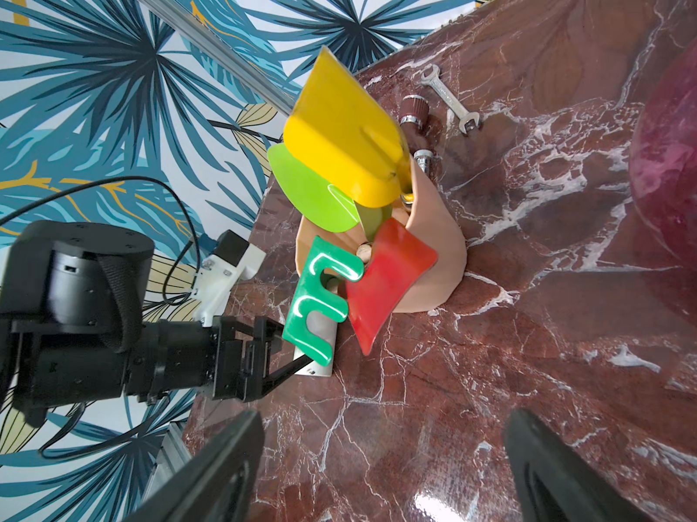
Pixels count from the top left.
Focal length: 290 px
1. If this scene were split into depth-ordered layers for compositing, would the layer for the silver metal wrench at (x=450, y=101) sit above the layer for the dark green plastic rake at (x=321, y=299)? Return JSON.
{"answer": "no"}
2. If this image is rotated 90 degrees clockwise, would the silver metal wrench at (x=450, y=101) end up below or above the gripper? Return JSON.
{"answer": "below"}
3. If the silver metal wrench at (x=450, y=101) were pulled directly toward the yellow plastic scoop at (x=343, y=135), would it move to the right or left in the image? Return JSON.
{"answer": "left"}
4. Reading the photo row by row from the top, which of the silver metal wrench at (x=450, y=101) or the dark green plastic rake at (x=321, y=299) would you reach first? Return JSON.
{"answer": "the silver metal wrench"}
5. If a ripple spread out evenly in all directions from the camera, which object would it pass second, the silver metal wrench at (x=450, y=101) or the red square plastic shovel at (x=384, y=290)? Return JSON.
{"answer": "the silver metal wrench"}
